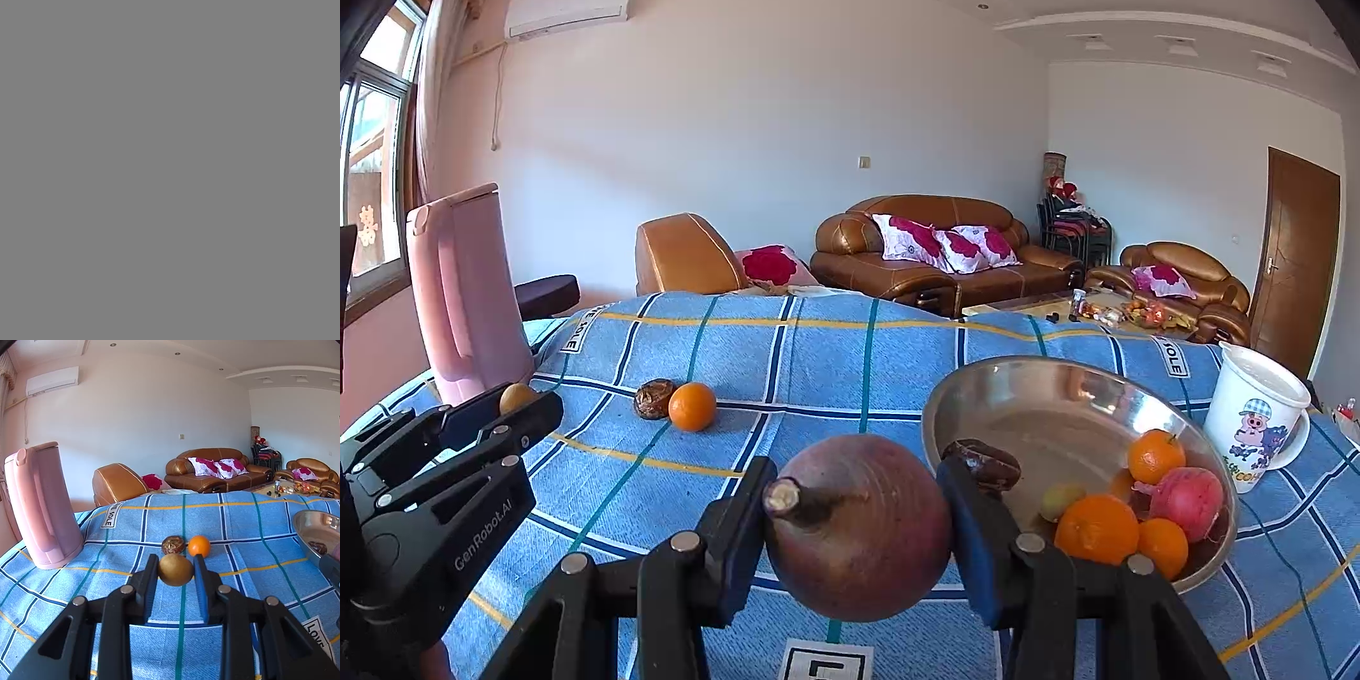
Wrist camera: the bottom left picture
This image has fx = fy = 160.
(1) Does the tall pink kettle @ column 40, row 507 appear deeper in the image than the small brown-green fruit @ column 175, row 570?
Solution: Yes.
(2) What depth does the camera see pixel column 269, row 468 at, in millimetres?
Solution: Looks like 2975 mm.
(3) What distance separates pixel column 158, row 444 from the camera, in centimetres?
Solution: The depth is 249.6 cm.
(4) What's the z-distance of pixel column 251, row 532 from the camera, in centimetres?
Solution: Pixel column 251, row 532 sits about 28.3 cm away.
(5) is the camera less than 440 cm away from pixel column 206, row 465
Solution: Yes.
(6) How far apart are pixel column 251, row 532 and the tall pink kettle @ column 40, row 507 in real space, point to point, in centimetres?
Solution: About 36.3 cm, straight-line.
